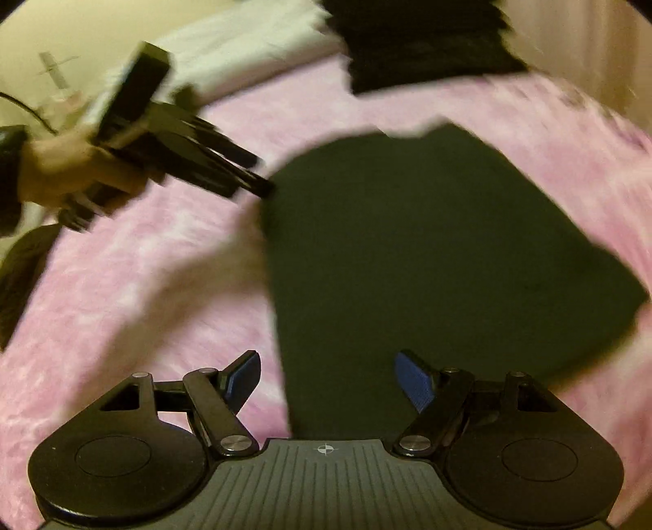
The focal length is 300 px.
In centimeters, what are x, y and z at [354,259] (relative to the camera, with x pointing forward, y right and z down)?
(23.4, 2.4, -1.9)

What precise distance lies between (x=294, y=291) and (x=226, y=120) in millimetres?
485

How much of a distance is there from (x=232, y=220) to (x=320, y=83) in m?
0.395

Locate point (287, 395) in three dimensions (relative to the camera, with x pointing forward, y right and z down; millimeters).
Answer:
(199, -24, 75)

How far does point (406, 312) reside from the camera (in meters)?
0.199

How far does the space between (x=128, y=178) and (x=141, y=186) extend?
1.4 centimetres

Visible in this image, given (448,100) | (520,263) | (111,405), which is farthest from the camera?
(448,100)

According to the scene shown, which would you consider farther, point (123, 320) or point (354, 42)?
point (354, 42)

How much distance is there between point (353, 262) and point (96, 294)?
13.93 inches

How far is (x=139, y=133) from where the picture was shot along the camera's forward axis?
0.575ft

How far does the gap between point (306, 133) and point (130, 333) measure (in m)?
0.351

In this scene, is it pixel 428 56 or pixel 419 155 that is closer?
pixel 419 155

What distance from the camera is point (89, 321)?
0.315 metres

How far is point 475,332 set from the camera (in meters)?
0.176

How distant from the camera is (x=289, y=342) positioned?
219mm

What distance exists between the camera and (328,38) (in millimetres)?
601

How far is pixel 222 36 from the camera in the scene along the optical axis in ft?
2.853

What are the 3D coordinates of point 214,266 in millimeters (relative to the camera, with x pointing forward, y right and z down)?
(297, -108, -18)

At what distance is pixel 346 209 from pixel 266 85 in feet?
1.861

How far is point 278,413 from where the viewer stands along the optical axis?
195 mm

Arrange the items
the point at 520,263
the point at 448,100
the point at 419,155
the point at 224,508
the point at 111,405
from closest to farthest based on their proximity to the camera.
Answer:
1. the point at 224,508
2. the point at 111,405
3. the point at 520,263
4. the point at 419,155
5. the point at 448,100

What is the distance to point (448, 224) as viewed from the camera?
0.726 feet

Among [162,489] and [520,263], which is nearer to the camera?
[162,489]
